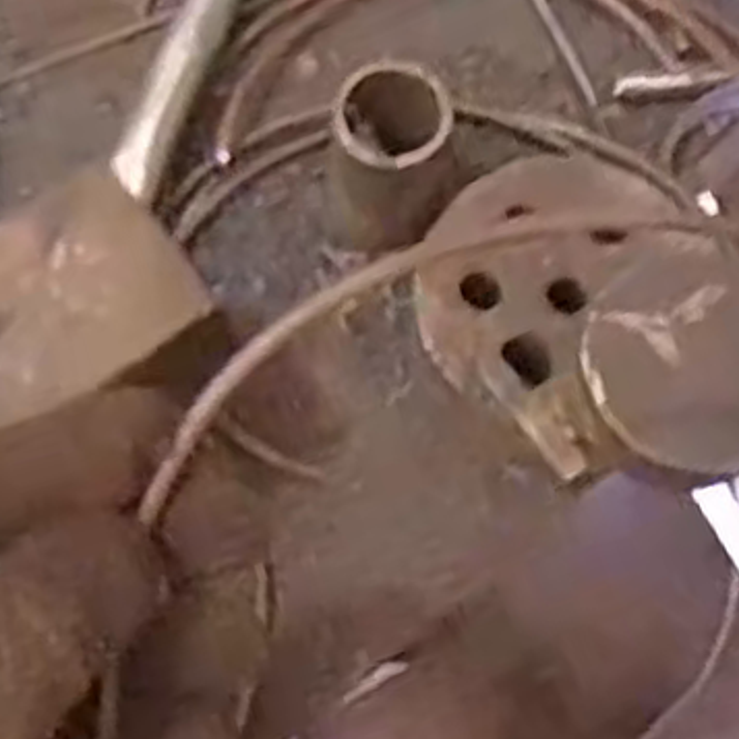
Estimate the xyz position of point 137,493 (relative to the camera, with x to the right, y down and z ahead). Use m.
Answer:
(-0.051, 0.027, 0.294)

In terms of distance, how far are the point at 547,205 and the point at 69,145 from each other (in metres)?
0.19

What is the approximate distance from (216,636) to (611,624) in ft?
2.90

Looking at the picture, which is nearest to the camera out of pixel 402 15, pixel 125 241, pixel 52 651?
pixel 52 651

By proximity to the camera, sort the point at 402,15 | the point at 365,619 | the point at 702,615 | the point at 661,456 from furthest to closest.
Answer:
1. the point at 702,615
2. the point at 402,15
3. the point at 365,619
4. the point at 661,456

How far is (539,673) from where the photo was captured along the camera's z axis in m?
1.30

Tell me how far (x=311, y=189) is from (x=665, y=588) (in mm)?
852

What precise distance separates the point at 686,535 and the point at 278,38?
2.846 feet

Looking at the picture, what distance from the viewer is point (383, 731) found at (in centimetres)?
129.2

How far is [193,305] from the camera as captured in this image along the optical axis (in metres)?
0.39

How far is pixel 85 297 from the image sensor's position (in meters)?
0.38

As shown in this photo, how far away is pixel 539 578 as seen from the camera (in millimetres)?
1293

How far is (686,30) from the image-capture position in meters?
0.55

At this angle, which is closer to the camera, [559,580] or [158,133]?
[158,133]

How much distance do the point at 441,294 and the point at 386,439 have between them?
0.196 ft

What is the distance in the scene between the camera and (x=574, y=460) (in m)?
0.46

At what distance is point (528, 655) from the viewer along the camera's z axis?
129.8 centimetres

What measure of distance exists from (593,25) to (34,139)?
0.24 meters

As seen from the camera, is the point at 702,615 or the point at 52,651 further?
the point at 702,615

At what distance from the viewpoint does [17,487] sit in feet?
0.92

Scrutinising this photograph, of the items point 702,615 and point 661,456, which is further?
point 702,615

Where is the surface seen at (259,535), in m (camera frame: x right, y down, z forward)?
(-0.040, 0.060, 0.489)

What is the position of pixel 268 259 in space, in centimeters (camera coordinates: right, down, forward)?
(-4.0, -4.4, 53.2)
